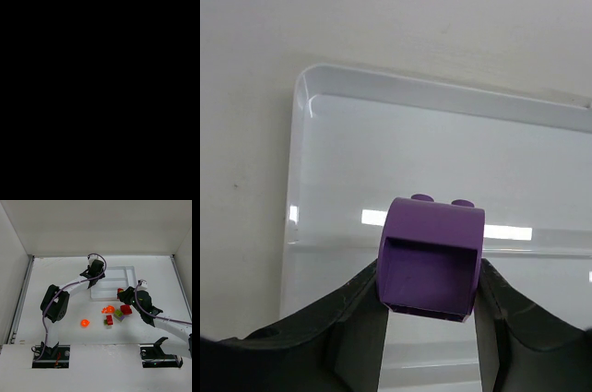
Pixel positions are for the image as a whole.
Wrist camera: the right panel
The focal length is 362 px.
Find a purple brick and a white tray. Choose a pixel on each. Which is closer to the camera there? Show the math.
Purple brick: at (431, 254), depth ≈ 12.3 cm
White tray: at (541, 157), depth ≈ 27.5 cm
Depths: 12.3 < 27.5
Closer: purple brick
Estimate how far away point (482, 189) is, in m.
0.26
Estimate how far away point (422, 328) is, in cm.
23.9
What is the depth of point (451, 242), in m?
0.12
